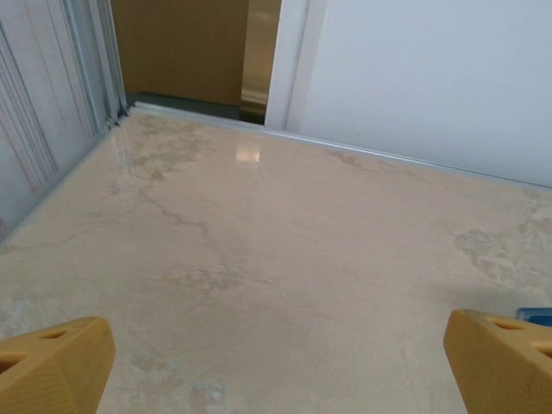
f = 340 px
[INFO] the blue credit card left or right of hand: Right.
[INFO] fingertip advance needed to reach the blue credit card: 0.114 meters.
